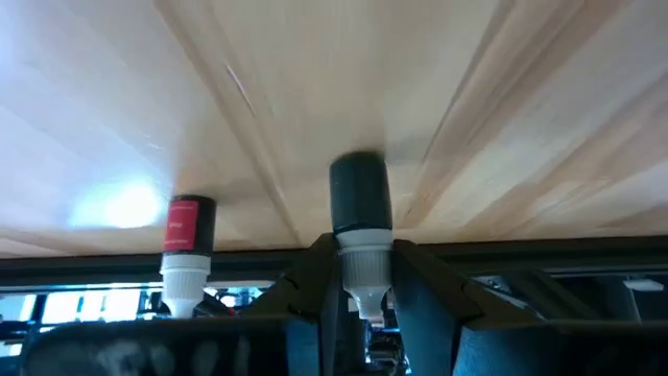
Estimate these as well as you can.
**Question:** Which way along the left-right axis of the frame is the hand from the red bottle at (189, 224)?
**Answer:** right

**Question:** Straight-line distance from the fingertips of the gripper to the dark bottle at (360, 195): at most 0.8 cm? Return a boolean.
**Answer:** false

